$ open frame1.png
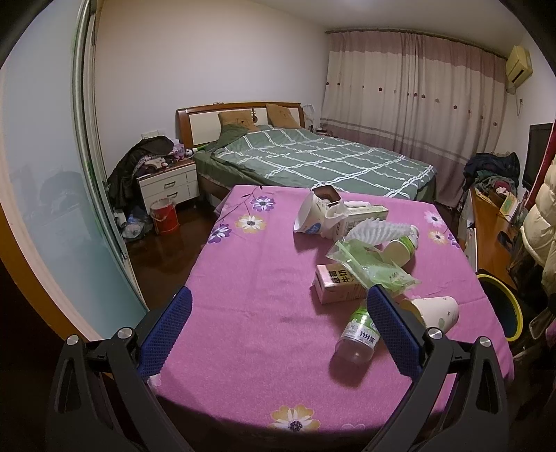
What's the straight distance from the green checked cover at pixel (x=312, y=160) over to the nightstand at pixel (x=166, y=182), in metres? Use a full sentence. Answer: In the real scene, the green checked cover at pixel (x=312, y=160) and the nightstand at pixel (x=166, y=182) are separated by 1.30 m, point to point.
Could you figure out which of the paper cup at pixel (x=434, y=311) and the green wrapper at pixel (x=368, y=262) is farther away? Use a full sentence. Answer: When the paper cup at pixel (x=434, y=311) and the green wrapper at pixel (x=368, y=262) are compared by camera distance, the farther is the green wrapper.
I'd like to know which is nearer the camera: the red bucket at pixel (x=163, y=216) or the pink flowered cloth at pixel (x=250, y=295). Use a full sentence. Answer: Out of the red bucket at pixel (x=163, y=216) and the pink flowered cloth at pixel (x=250, y=295), closest to the camera is the pink flowered cloth.
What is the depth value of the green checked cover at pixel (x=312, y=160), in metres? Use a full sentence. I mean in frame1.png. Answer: The camera is separated from the green checked cover at pixel (x=312, y=160) by 1.63 m.
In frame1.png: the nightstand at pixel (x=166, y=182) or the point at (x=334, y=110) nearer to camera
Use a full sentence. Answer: The nightstand at pixel (x=166, y=182) and the point at (x=334, y=110) differ in depth, and the closer of them is the nightstand at pixel (x=166, y=182).
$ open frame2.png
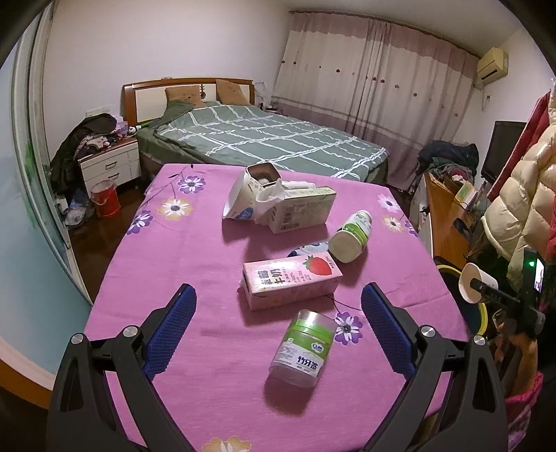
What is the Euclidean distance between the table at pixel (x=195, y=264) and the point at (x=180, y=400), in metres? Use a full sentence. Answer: distance from the table at pixel (x=195, y=264) to the point at (x=180, y=400) is roughly 0.19 m
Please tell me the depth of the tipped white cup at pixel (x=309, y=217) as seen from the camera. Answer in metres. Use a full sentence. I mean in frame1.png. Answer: The depth of the tipped white cup at pixel (x=309, y=217) is 0.41 m.
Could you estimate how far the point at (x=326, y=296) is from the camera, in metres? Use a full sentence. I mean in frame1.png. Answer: The point at (x=326, y=296) appears at a camera distance of 0.29 m.
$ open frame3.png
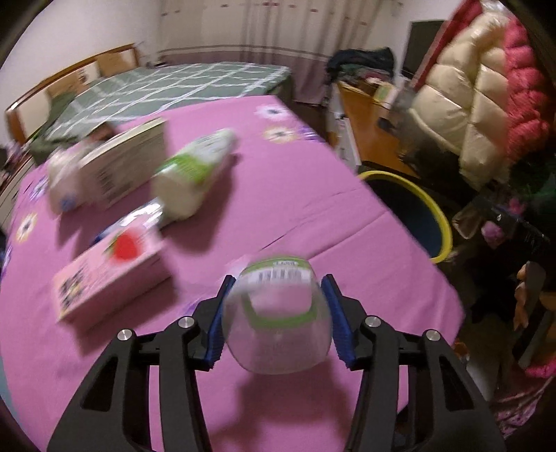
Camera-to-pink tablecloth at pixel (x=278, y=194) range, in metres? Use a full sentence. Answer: In this image, the depth of the pink tablecloth at pixel (x=278, y=194) is roughly 0.25 m.
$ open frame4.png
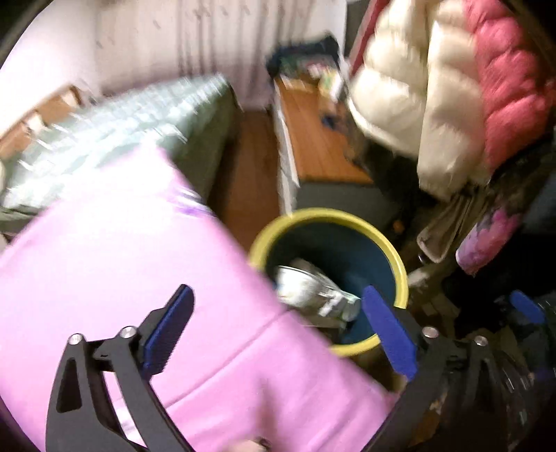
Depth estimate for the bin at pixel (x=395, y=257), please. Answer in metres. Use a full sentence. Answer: Measured from the camera, the bin at pixel (x=395, y=257) is 0.30 m away.
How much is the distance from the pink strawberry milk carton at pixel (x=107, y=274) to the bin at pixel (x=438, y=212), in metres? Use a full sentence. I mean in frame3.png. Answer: The bin at pixel (x=438, y=212) lies at a distance from the pink strawberry milk carton at pixel (x=107, y=274) of about 0.55 m.
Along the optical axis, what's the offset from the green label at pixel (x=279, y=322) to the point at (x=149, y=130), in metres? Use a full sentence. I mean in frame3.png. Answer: The depth gap between the green label at pixel (x=279, y=322) and the farther point at (x=149, y=130) is 0.12 m.
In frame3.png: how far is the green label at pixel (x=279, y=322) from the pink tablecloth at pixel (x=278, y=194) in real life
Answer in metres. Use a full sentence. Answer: Taking depth into account, the pink tablecloth at pixel (x=278, y=194) and the green label at pixel (x=279, y=322) are 0.19 m apart.
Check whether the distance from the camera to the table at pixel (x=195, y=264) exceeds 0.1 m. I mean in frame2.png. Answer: Yes
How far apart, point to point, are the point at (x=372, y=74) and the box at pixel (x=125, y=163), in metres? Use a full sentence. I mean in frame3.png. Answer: The direct distance between the point at (x=372, y=74) and the box at pixel (x=125, y=163) works out to 2.21 m.
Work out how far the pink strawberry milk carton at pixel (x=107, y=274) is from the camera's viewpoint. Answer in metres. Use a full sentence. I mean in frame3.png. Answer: The depth of the pink strawberry milk carton at pixel (x=107, y=274) is 0.12 m.
